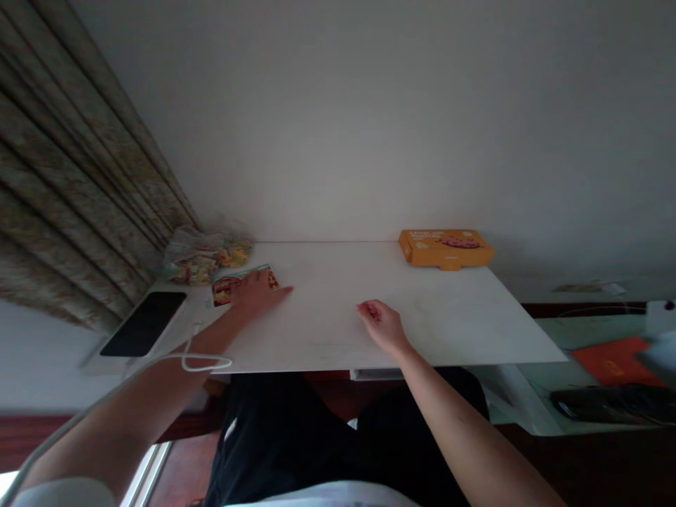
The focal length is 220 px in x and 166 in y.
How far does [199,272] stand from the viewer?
539 millimetres

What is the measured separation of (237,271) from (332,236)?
0.352 metres

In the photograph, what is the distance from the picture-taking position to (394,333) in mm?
399

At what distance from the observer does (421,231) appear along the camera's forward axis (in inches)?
27.01

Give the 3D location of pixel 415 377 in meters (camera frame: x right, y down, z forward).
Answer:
(0.125, 0.267, 0.356)

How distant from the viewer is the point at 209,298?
52.1 cm

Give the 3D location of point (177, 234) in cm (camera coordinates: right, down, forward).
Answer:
(-38.5, -6.0, 51.8)

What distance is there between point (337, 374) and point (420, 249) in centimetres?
84.9

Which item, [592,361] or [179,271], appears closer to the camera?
[179,271]

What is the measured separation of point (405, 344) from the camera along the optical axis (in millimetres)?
389

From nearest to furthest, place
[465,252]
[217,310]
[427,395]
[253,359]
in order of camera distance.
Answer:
[427,395] < [253,359] < [217,310] < [465,252]

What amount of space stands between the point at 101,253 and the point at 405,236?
2.258ft

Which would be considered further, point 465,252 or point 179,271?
point 465,252

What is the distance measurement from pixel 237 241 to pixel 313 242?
250 millimetres

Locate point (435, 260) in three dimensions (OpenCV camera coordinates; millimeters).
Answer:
(271, 25, 615)

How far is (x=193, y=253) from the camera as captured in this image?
530 millimetres

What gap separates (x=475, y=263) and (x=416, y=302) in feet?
0.825

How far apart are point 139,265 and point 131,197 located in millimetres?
203

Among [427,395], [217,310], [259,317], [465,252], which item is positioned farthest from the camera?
[465,252]

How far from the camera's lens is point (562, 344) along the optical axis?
726 millimetres

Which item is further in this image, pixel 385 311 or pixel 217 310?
pixel 217 310

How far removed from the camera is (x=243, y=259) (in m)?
0.613

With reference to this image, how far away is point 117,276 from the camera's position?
1.384 ft
